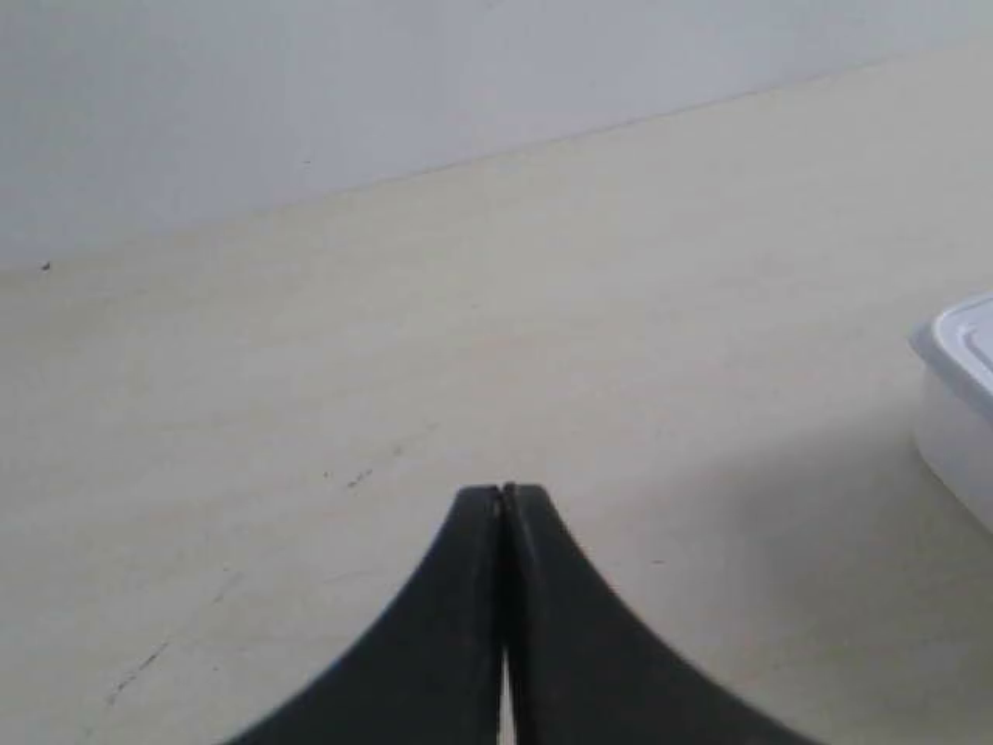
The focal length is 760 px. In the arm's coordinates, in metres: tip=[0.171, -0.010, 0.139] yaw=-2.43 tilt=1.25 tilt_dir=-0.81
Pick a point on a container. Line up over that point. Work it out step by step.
Container: pixel (958, 396)
Spot straight below the gripper: below the picture
Error right in the picture ≈ 0.156 m
Error up in the picture ≈ 0.138 m
Picture right, in the arm's axes = (cos(yaw), sin(yaw)) = (cos(-2.43), sin(-2.43)) = (-0.757, -0.653)
Picture up, in the arm's axes = (-sin(yaw), cos(yaw)) = (0.653, -0.757)
Move = error right × picture right + error up × picture up = 0.156 × (-0.757, -0.653) + 0.138 × (0.653, -0.757) = (-0.028, -0.206) m
New position = tip + move = (0.171, -0.010) + (-0.028, -0.206) = (0.143, -0.216) m
Distance to move = √((-0.028)² + (-0.206)²) = 0.208 m
Already lined up (within 0.02 m)? 0.208 ≥ 0.02, so no
